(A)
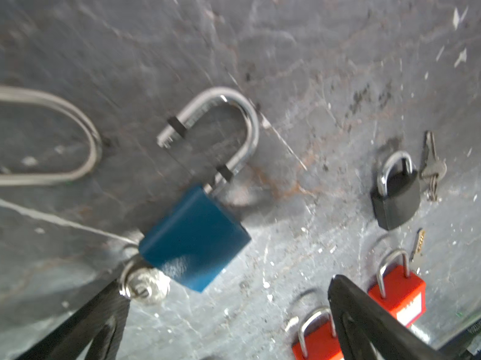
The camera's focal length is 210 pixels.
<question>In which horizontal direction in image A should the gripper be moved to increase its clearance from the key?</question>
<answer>Left</answer>
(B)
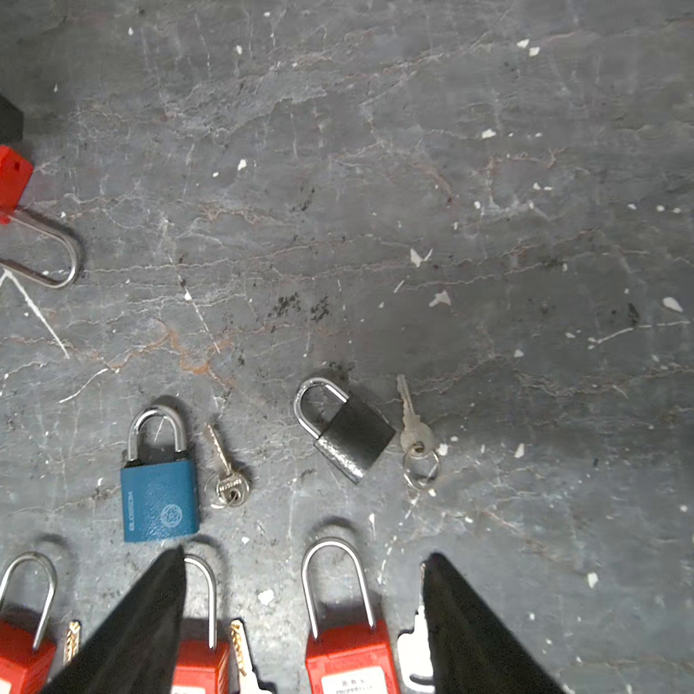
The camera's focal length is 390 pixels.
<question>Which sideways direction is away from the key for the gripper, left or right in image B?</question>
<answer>Right</answer>
